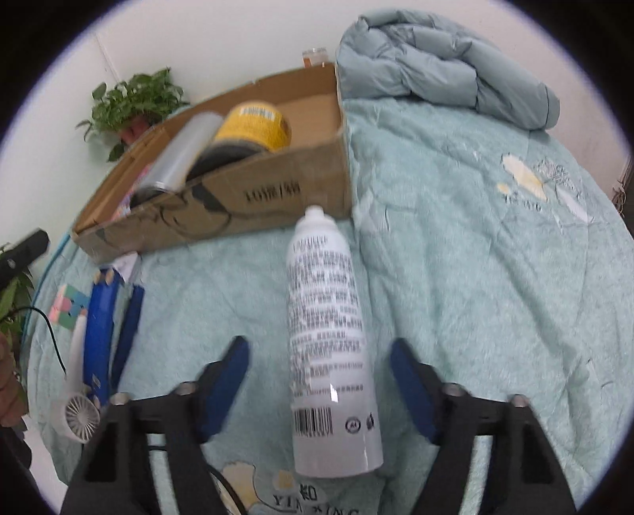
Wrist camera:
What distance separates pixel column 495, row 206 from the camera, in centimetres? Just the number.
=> 17.0
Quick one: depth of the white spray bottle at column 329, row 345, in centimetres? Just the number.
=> 10.9
